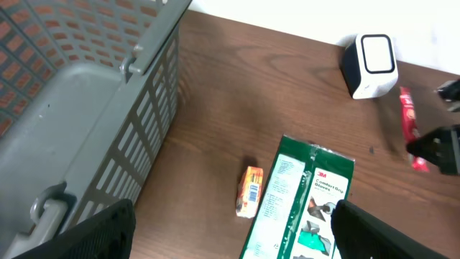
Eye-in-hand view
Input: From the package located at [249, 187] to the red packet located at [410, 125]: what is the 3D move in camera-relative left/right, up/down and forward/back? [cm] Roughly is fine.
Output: right: 28, up: 10, forward: 4
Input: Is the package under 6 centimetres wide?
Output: yep
